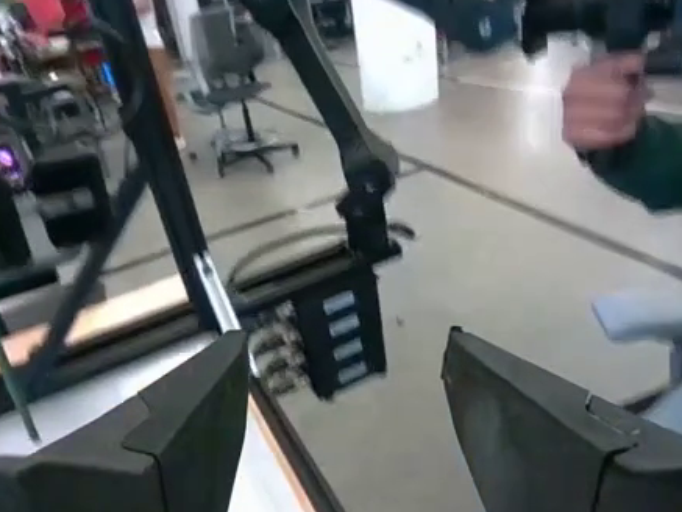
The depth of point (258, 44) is 3.86 m.
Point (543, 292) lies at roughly 2.06 m from the camera.
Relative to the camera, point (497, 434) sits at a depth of 0.08 m.
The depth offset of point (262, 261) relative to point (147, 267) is -1.84 m.
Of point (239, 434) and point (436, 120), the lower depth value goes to point (239, 434).
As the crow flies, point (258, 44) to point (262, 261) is 3.56 m.
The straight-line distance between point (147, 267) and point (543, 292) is 1.89 m.
